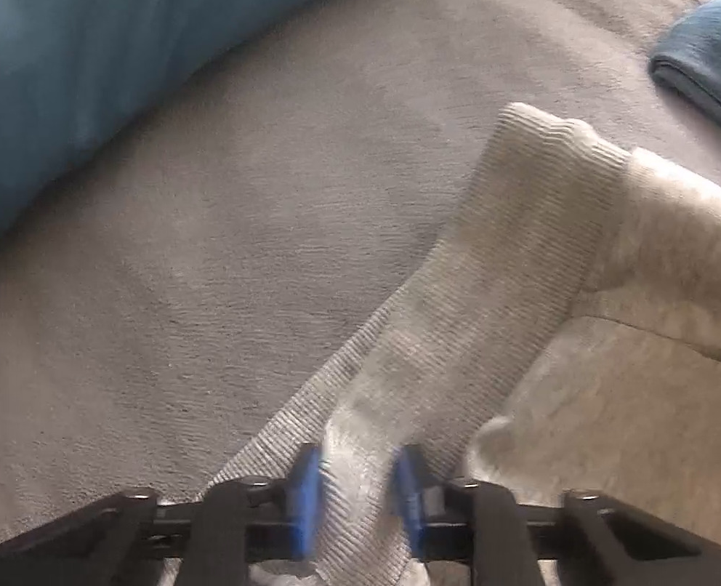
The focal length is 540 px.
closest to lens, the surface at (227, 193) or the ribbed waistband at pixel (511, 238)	The ribbed waistband at pixel (511, 238)
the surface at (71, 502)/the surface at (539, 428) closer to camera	The surface at (539, 428)
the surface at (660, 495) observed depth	12.9 cm
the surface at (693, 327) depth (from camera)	14.3 cm
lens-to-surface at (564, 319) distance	14.8 cm
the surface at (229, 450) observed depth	18.6 cm
